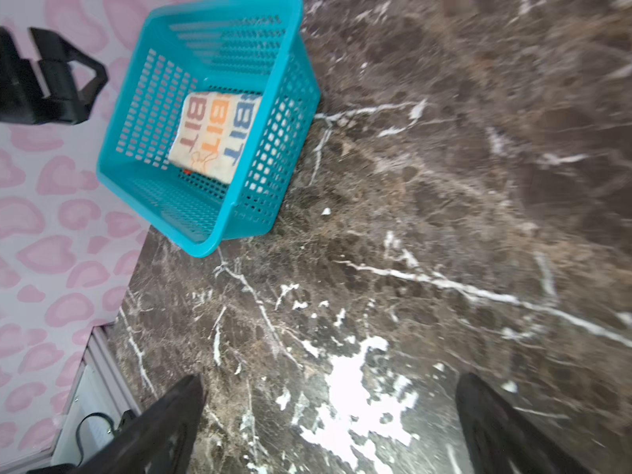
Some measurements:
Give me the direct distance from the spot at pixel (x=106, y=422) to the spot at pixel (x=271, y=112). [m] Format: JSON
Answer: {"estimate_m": 0.595}
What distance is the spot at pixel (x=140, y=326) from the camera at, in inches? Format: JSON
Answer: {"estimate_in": 19.9}
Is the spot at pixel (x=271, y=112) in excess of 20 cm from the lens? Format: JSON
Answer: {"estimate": true}
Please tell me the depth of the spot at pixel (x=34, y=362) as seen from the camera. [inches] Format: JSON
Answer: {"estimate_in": 21.5}
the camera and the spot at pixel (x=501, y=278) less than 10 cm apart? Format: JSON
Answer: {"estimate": false}
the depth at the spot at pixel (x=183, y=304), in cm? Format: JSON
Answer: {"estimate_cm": 44.5}
